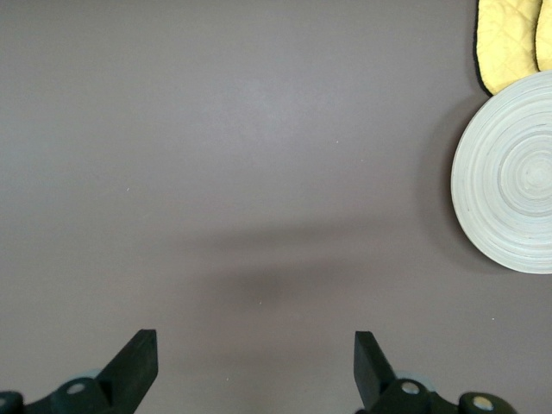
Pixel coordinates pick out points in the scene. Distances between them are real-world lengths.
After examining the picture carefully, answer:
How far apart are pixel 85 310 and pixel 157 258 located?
156mm

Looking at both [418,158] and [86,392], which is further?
[418,158]

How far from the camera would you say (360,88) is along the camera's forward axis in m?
0.496

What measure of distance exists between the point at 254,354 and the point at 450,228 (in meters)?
0.382

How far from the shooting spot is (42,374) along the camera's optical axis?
57.4 cm

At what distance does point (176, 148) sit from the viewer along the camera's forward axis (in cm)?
51.2

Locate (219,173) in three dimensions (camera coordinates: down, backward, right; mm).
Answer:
(-57, -518, -92)

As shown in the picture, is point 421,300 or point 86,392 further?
point 421,300

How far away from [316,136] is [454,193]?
0.225 metres

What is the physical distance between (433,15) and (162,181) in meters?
0.471

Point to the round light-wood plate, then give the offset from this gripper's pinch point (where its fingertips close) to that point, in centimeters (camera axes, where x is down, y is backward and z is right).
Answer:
[509,172], offset (-12.1, -33.7, 36.0)

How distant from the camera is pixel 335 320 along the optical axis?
0.555 meters

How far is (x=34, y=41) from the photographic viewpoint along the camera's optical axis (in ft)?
1.605

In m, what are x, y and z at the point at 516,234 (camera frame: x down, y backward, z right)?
(0.036, -0.515, 0.369)

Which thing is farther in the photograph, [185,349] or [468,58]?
[185,349]

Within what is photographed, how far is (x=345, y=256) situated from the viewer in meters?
0.537

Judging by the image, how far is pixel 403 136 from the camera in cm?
50.7

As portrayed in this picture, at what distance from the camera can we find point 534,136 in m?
0.491
